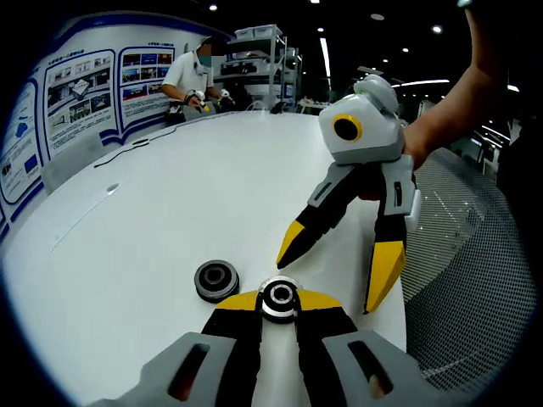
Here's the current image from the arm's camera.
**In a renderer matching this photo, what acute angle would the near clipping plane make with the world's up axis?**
35°

